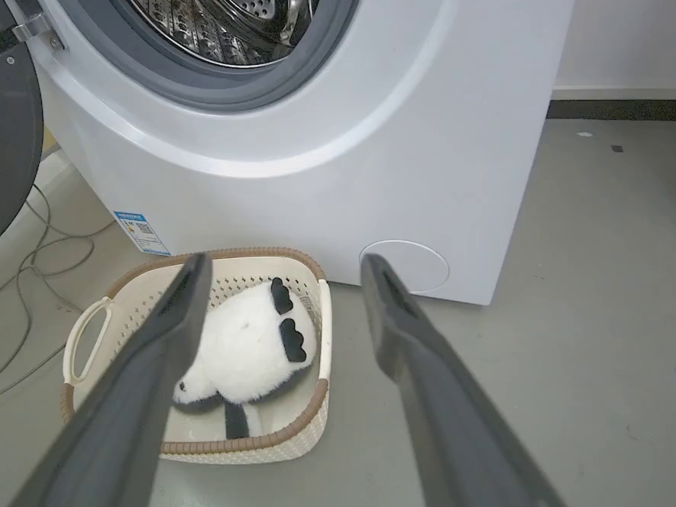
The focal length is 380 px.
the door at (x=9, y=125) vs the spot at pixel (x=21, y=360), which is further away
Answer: Farther: the spot at pixel (x=21, y=360)
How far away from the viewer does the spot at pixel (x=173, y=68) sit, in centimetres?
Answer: That's 41.2 cm.
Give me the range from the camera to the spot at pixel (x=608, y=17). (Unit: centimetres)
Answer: Looks like 68.0 cm.
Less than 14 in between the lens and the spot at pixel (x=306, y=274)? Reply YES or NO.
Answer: NO
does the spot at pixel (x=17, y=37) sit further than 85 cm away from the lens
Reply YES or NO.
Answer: NO
